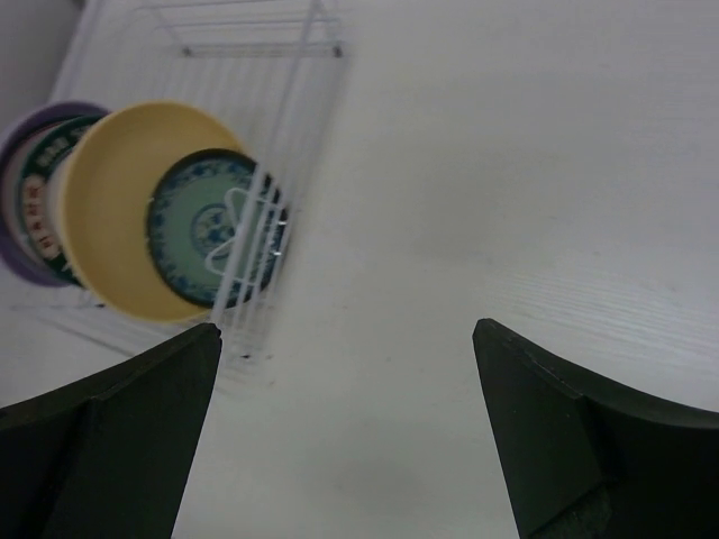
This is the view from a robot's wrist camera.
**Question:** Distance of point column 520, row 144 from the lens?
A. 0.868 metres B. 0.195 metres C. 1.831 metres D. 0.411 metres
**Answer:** D

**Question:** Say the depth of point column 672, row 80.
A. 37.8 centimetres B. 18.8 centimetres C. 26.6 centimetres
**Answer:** A

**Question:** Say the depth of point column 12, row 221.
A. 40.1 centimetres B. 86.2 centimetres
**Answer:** A

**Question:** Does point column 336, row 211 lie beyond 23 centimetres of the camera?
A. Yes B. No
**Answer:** A

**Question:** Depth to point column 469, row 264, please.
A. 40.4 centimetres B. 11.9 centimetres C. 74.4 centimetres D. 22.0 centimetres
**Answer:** A

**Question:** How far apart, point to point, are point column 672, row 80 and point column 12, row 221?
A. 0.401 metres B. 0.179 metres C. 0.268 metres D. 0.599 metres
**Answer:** D

